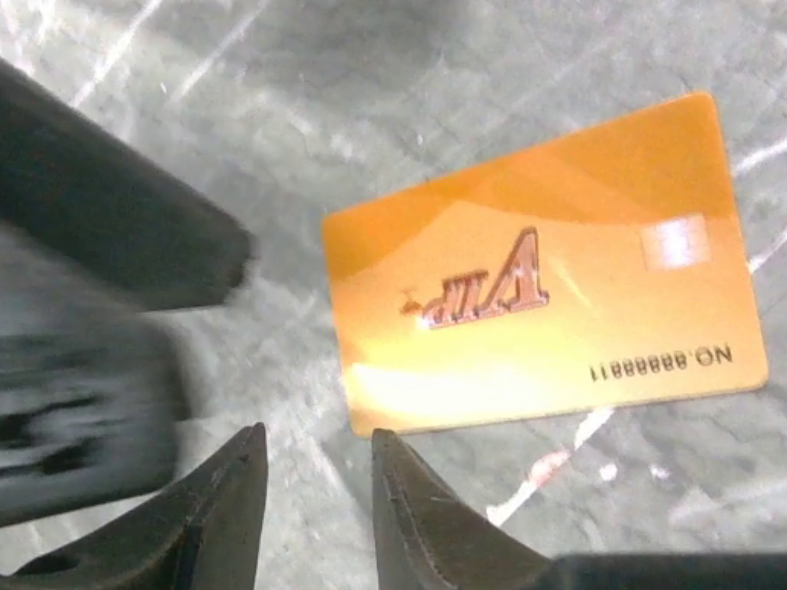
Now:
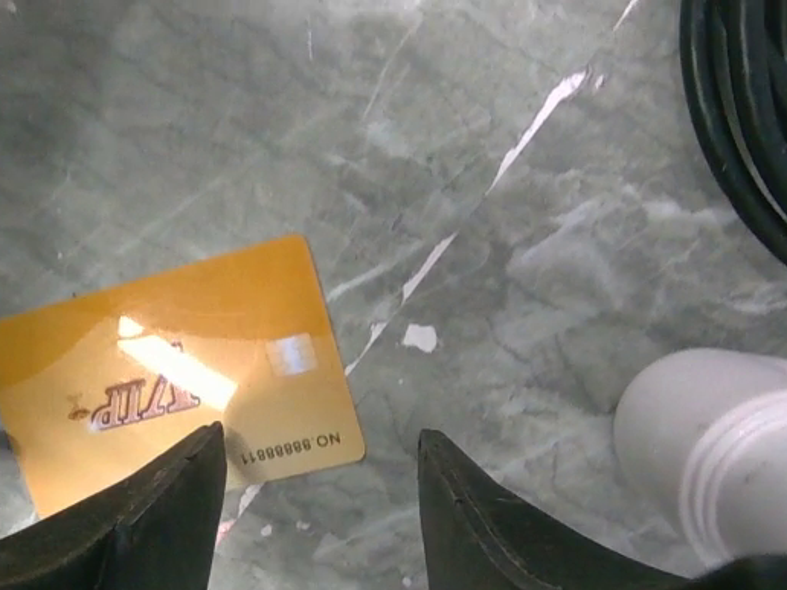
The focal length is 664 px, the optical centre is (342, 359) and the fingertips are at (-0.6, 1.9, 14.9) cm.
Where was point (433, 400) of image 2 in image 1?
out of view
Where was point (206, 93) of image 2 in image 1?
out of view
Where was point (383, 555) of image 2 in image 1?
[777, 532]
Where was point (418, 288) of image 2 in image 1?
out of view
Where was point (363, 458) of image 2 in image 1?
[764, 386]
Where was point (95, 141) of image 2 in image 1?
[475, 15]
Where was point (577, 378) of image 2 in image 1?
out of view
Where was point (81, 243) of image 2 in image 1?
[444, 124]
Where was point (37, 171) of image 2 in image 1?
[413, 55]
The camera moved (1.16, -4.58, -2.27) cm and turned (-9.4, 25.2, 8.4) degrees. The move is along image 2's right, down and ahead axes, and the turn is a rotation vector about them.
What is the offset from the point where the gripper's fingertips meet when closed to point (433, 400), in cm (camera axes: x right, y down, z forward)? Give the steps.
Match in image 1: out of view, so can't triangulate
Depth by eye: about 15.1 cm
Right of the camera = (x - centre x) * depth / focal length = (433 - 342) * 15.1 / 664 = 2.1 cm
Down from the camera = (y - centre y) * depth / focal length = (400 - 359) * 15.1 / 664 = 0.9 cm
From the fingertips = (right, down, depth) - fingertips = (2.1, 0.9, 15.1) - (-0.6, 1.9, 14.9) = (2.7, -1.0, 0.2) cm
Would the fingertips close on that exact spot? maybe
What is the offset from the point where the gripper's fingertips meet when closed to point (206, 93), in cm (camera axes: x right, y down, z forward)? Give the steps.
Match in image 1: out of view, so can't triangulate
Depth by eye: about 14.1 cm
Right of the camera = (x - centre x) * depth / focal length = (206 - 342) * 14.1 / 664 = -2.9 cm
Down from the camera = (y - centre y) * depth / focal length = (93 - 359) * 14.1 / 664 = -5.6 cm
From the fingertips = (right, down, depth) - fingertips = (-2.9, -5.6, 14.1) - (-0.6, 1.9, 14.9) = (-2.3, -7.5, -0.8) cm
Would the fingertips close on that exact spot? no
